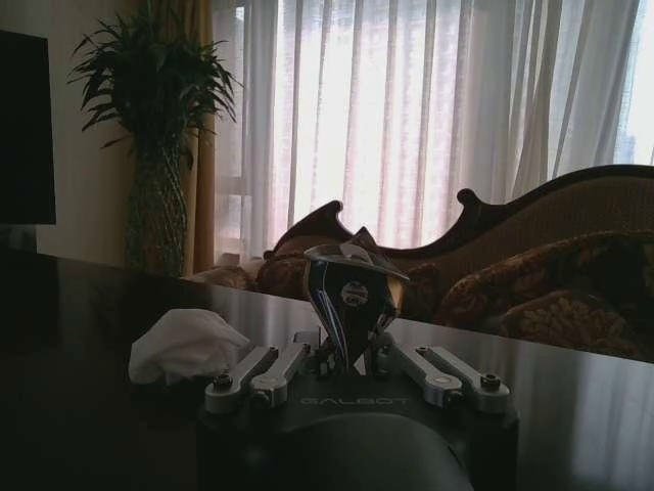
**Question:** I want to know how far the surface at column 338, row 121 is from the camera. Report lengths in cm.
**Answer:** 233.0 cm

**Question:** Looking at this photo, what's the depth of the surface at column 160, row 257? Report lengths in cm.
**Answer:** 207.4 cm

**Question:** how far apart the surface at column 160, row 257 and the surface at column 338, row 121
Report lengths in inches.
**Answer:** 49.3 in

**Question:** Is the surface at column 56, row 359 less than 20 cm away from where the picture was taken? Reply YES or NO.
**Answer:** NO

